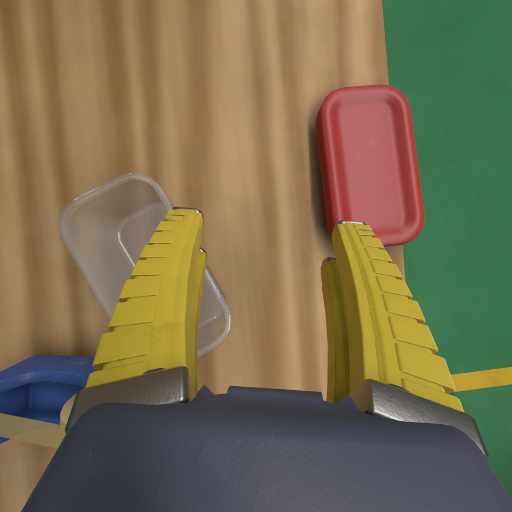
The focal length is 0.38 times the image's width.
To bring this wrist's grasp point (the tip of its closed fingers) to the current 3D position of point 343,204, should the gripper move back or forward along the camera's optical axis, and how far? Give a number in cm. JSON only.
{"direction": "forward", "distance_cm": 7.2}

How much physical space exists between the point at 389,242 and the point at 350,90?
0.162 metres

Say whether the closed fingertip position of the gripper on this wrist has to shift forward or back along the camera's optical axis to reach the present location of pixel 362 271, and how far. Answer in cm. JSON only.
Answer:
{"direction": "back", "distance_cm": 5.0}

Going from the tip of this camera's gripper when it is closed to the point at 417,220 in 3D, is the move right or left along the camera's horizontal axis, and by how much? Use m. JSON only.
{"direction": "right", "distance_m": 0.159}

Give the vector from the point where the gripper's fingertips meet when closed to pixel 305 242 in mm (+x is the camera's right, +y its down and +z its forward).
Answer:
(49, -8, 95)

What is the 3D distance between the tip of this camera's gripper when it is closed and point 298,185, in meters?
0.124

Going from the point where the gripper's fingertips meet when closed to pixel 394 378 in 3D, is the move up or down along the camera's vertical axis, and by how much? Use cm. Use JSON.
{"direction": "down", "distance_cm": 4.1}

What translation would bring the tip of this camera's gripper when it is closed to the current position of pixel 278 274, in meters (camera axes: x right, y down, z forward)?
(0.018, 0.028, 0.094)

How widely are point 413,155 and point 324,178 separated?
0.307ft

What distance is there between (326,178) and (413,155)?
93mm

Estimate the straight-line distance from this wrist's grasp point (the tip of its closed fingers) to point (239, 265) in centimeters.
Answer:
9.7

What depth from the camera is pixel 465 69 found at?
3.213ft

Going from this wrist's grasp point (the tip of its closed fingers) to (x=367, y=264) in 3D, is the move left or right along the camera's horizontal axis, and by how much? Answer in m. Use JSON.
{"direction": "right", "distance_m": 0.045}

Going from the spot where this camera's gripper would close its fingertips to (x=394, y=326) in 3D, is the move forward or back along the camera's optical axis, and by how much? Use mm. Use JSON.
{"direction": "back", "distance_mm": 74}

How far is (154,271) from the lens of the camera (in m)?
0.085

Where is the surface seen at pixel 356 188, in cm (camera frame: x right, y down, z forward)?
(10.4, -7.0, 22.3)

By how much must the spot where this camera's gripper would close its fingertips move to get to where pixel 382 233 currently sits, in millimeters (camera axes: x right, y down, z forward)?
(122, -16, 73)

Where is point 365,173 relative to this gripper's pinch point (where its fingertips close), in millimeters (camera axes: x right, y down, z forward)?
(107, -79, 77)

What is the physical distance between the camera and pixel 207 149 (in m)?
0.234

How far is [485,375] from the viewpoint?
1.025 m
